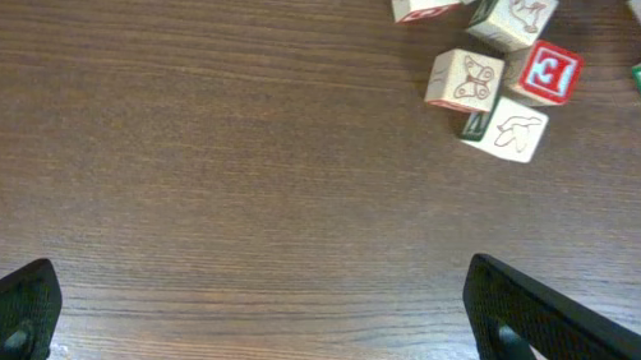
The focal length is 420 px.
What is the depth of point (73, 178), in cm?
27.2
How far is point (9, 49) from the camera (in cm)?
27.0
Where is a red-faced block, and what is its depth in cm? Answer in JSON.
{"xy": [543, 68], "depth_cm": 23.6}
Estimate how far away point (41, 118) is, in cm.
27.1
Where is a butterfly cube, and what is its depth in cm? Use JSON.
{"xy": [466, 73], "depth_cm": 23.7}
